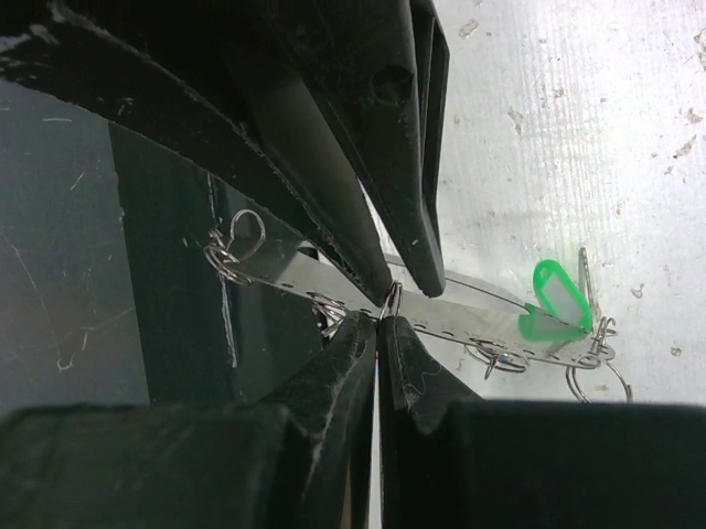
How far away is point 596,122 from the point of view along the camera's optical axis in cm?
24.8

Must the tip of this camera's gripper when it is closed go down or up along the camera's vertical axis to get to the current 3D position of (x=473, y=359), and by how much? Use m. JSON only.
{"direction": "down", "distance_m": 0.039}

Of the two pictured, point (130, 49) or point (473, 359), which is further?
point (473, 359)

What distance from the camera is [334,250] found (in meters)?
0.13

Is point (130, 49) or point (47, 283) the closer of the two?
point (130, 49)

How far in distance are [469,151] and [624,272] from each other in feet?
0.35

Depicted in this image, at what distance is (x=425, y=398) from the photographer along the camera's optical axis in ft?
0.26

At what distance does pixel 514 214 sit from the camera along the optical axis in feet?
0.86

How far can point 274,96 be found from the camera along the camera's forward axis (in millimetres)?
98

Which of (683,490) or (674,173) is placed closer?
(683,490)

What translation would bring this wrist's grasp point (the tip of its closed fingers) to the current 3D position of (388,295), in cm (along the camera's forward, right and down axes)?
(0.5, 0.4, -0.8)

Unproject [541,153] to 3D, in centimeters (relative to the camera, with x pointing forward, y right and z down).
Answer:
(25.8, 10.4, -6.1)

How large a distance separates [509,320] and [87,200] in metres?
0.29

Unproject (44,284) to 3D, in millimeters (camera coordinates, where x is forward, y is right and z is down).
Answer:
(361, -223, 15)

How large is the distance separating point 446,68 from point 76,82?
105mm

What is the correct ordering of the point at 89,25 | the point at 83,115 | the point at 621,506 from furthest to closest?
the point at 83,115 → the point at 89,25 → the point at 621,506

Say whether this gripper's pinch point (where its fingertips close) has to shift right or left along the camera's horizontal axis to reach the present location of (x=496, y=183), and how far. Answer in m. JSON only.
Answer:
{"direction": "right", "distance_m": 0.074}

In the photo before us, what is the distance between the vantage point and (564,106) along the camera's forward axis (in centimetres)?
25.3

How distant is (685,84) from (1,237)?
1.506 ft

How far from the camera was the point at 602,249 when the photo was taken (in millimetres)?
251

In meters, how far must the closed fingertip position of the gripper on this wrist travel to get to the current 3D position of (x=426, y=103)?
0.07

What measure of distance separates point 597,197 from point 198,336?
0.855 ft

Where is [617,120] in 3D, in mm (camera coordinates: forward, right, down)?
(245, 142, -77)

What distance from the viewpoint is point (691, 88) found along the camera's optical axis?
234 millimetres

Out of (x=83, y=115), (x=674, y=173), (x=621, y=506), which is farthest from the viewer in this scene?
(x=83, y=115)

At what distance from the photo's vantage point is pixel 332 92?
3.55 inches

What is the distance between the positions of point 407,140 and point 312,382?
0.05m
